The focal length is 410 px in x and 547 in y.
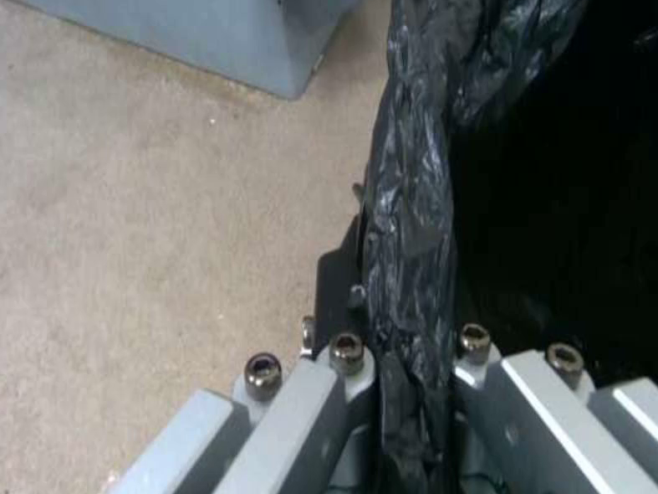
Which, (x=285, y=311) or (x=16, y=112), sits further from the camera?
(x=16, y=112)

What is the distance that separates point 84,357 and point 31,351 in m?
0.062

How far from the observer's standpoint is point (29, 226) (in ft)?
1.639

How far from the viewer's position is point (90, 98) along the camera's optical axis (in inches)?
22.91

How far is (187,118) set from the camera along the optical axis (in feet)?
1.801

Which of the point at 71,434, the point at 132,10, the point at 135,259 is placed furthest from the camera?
the point at 132,10

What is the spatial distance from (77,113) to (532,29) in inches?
24.24

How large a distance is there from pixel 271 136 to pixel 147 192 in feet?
0.529

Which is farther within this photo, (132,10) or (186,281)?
(132,10)

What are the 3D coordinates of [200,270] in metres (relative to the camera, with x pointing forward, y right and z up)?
(0.455, -0.143, -0.020)

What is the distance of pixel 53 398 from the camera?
0.409 m

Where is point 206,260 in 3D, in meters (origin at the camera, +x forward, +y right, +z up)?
(0.460, -0.137, -0.012)

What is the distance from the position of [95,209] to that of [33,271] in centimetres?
8.5

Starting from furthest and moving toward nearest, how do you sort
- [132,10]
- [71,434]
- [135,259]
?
[132,10] → [135,259] → [71,434]

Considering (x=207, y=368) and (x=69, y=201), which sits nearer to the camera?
(x=207, y=368)

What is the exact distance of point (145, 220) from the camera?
0.489m

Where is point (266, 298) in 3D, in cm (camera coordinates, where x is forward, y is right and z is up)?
(43.4, -6.6, -4.1)

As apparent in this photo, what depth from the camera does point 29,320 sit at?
0.447m

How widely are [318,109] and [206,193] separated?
0.164 metres

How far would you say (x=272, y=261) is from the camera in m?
0.452

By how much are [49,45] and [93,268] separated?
1.150ft

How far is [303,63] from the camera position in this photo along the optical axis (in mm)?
512

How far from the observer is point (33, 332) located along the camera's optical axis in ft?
1.448
